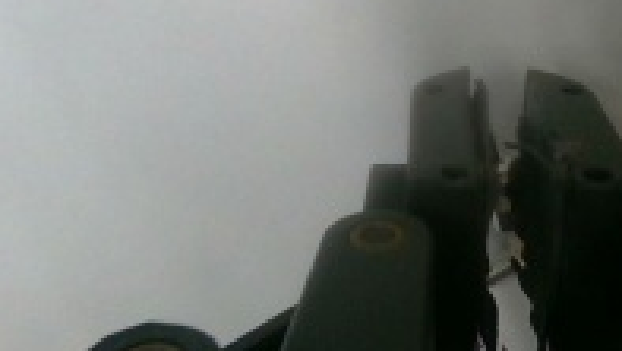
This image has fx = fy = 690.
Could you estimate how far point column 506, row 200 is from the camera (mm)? 92 millimetres
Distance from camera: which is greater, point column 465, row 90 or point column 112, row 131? point column 112, row 131
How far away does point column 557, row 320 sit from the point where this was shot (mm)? 77 millimetres
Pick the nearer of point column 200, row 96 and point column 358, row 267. point column 358, row 267
